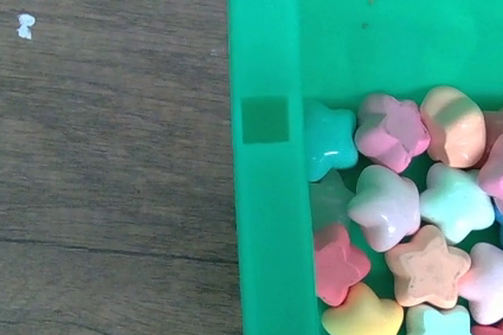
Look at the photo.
Input: how wide would u say the candies is
Output: 2.3 centimetres.
Input: Give the depth of the green tray relative to the camera.
Output: 6.9 centimetres.
